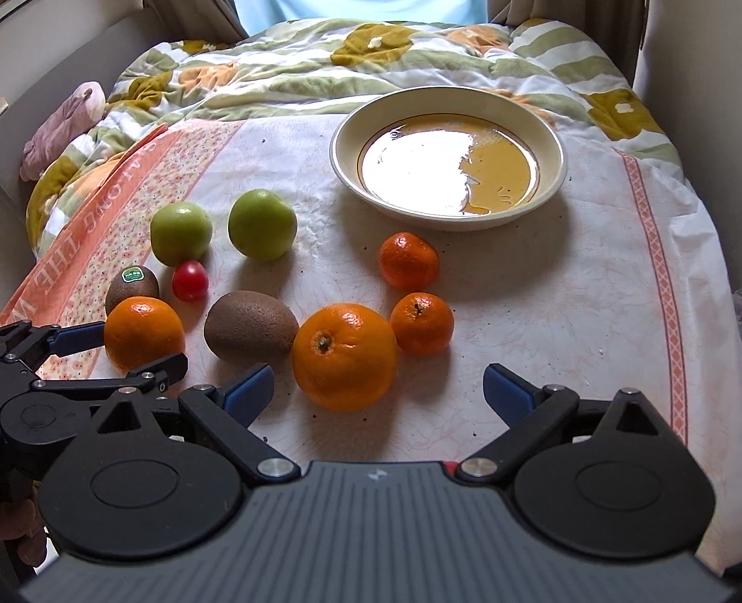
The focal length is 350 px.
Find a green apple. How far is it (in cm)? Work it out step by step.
Pixel: (261, 221)
Opposite edges: (251, 257), (273, 192)
Apparent size = sqrt((273 - 251)^2 + (257 - 192)^2) = 69 px
True size ≈ 4.9 cm
Distance = focal length * true size / apparent size = 350 * 4.9 / 69 = 24.9 cm
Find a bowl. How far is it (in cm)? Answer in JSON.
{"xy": [387, 109], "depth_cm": 31.9}
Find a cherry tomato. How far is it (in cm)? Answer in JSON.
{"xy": [189, 277], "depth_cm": 23.5}
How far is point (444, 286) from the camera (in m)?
0.23
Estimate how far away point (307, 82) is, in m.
0.77
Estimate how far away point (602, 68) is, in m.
0.66
